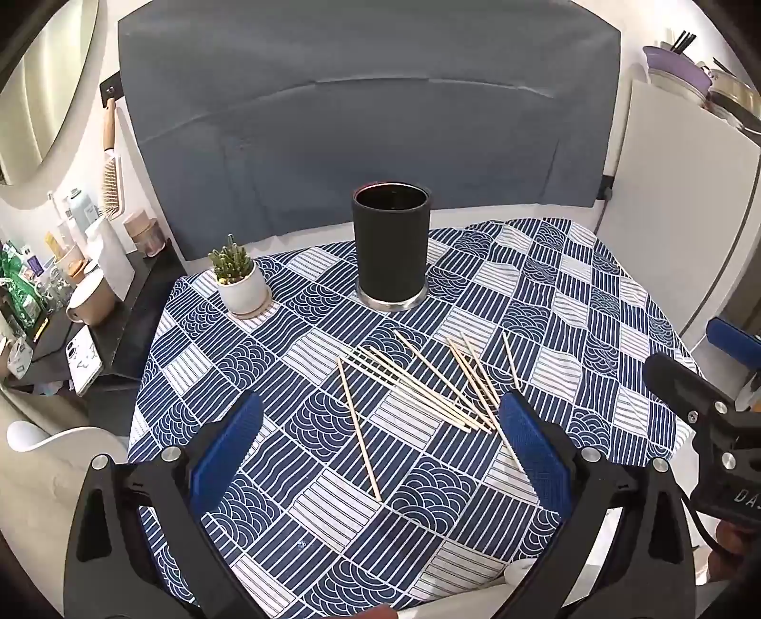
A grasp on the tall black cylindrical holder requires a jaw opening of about 0.097 metres.
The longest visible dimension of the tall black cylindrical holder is 0.194 metres.
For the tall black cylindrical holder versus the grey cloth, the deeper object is the grey cloth.
